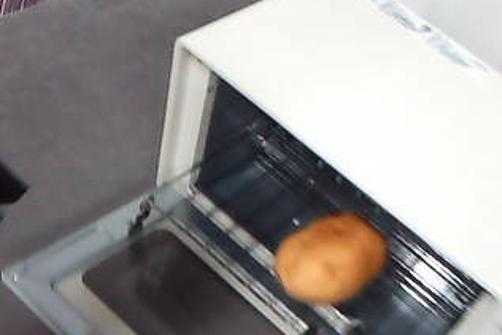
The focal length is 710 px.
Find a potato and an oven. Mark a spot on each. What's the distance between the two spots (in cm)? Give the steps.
Potato: at (332, 257), depth: about 51.9 cm
Oven: at (456, 173), depth: about 49.8 cm
Gap in the image plane: about 10.6 cm
Depth gap = 51.9 - 49.8 = 2.1 cm
Distance = sqrt(gap in the image plane^2 + depth gap^2) = sqrt(10.6^2 + 2.1^2) = 10.8 cm
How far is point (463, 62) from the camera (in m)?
0.59
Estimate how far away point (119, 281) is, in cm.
60.5
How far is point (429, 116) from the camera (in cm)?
53.0
